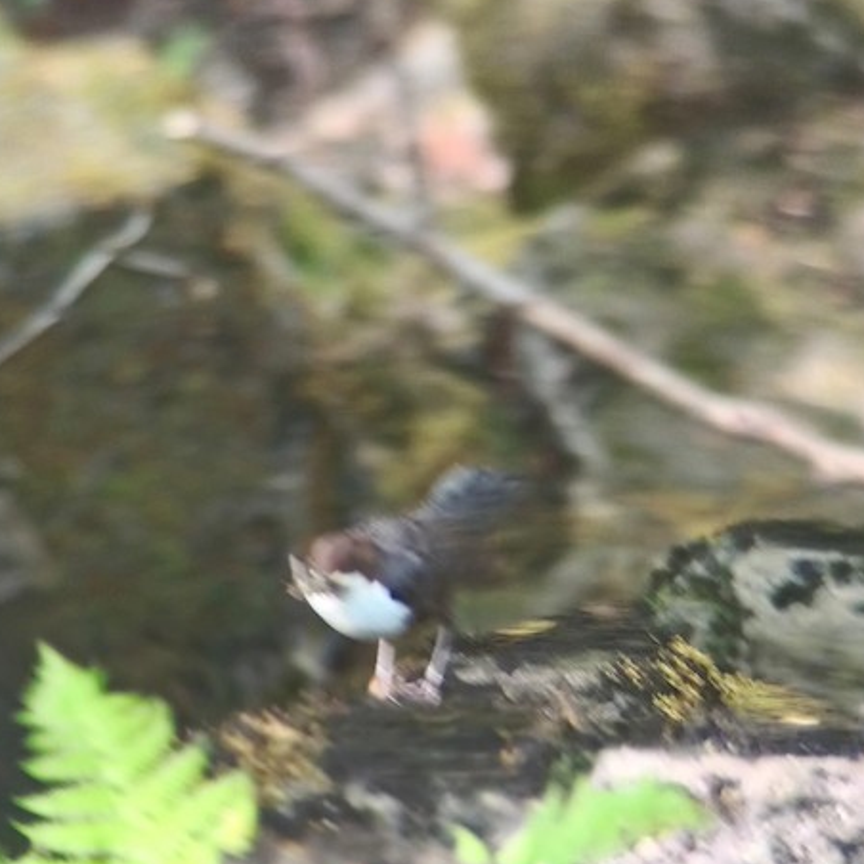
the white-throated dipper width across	9cm.
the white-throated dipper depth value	104cm.
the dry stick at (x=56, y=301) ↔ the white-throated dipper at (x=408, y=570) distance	29cm.
